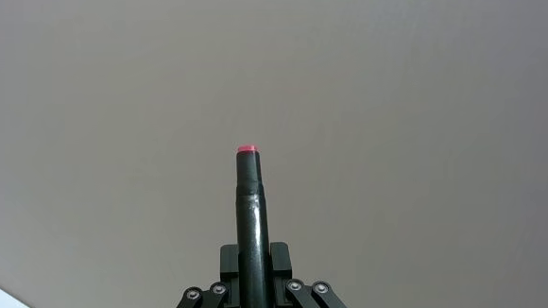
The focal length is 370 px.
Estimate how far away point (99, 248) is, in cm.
34.7
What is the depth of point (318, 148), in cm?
27.7
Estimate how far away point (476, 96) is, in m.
0.24
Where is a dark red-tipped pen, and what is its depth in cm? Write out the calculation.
Location: (251, 219)
Edge pixels: (238, 238), (267, 236)
Apparent size = sqrt((267 - 238)**2 + (238 - 236)**2) = 29 px
Physical size ~ 1.3 cm
Distance from the camera = focal length * physical size / apparent size = 370 * 1.3 / 29 = 16.6 cm
